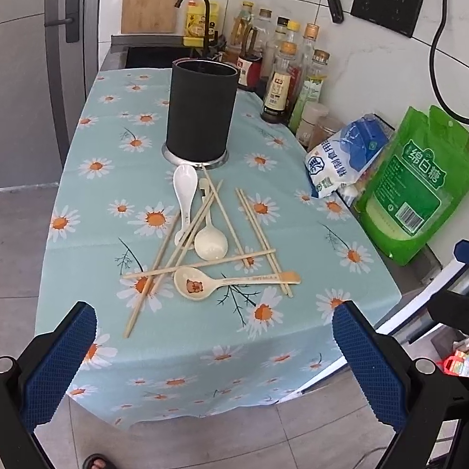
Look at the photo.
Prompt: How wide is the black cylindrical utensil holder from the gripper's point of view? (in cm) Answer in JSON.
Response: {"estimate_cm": 9.9}

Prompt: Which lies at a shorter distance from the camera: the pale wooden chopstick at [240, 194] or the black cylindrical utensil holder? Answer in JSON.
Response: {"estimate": "black cylindrical utensil holder"}

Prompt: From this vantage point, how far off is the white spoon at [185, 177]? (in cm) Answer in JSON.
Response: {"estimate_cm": 42.5}

